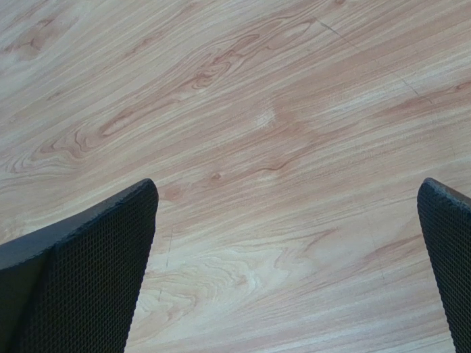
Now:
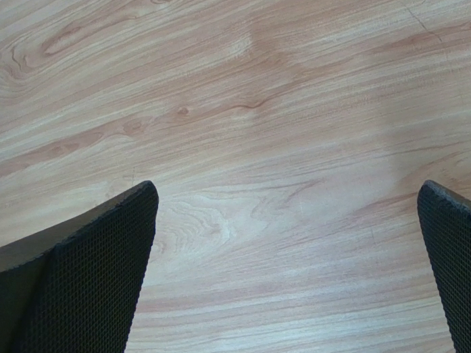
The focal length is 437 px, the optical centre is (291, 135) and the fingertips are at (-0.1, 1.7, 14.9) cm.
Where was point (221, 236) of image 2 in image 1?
[248, 286]
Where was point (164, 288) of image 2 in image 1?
[195, 340]
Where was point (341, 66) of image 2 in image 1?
[349, 129]
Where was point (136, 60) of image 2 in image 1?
[178, 135]
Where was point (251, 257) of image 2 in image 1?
[274, 305]
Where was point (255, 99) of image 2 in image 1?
[277, 162]
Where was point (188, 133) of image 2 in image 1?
[220, 195]
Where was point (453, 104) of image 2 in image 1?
[445, 155]
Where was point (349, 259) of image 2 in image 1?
[363, 301]
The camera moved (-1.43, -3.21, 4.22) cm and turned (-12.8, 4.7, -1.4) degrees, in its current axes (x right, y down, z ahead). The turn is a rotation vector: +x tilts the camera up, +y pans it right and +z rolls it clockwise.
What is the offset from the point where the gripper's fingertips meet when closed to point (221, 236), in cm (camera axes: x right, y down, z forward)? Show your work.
Same point in image 1: (248, 286)
Lens distortion: small
Without the rotation = (248, 286) rotated by (12.8, -4.7, 1.4) degrees = (212, 183)
Parallax in y = 183 - 236 = -53 px
Pixels from centre = 183 - 135 = 48 px
Depth = (focal length * move down - pixels from centre * move ahead) / parallax = (437 * (-3.21) - 48 * 4.22) / (-53) = (-1402.77 - 202.56) / (-53) = -1605.33 / (-53) = 30.3 cm
Right of the camera = (x - centre x) * depth / focal length = (221 - 291) * 30.3 / 437 = -4.9 cm
Down from the camera = (y - centre y) * depth / focal length = (236 - 135) * 30.3 / 437 = 7.0 cm
Offset = (right, down, depth) - fingertips = (-4.9, 7.0, 30.3) - (-0.1, 1.7, 14.9) = (-4.8, 5.3, 15.4) cm
Between the fingers? no
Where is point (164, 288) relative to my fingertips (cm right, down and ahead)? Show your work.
Same point in image 1: (195, 340)
Lens distortion: small
Without the rotation = (195, 340) rotated by (12.8, -4.7, 1.4) degrees = (162, 231)
Parallax in y = 231 - 288 = -57 px
Pixels from centre = 231 - 135 = 96 px
Depth = (focal length * move down - pixels from centre * move ahead) / parallax = (437 * (-3.21) - 96 * 4.22) / (-57) = (-1402.77 - 405.12) / (-57) = -1807.89 / (-57) = 31.7 cm
Right of the camera = (x - centre x) * depth / focal length = (164 - 291) * 31.7 / 437 = -9.2 cm
Down from the camera = (y - centre y) * depth / focal length = (288 - 135) * 31.7 / 437 = 11.1 cm
Offset = (right, down, depth) - fingertips = (-9.2, 11.1, 31.7) - (-0.1, 1.7, 14.9) = (-9.1, 9.4, 16.8) cm
Between the fingers? no
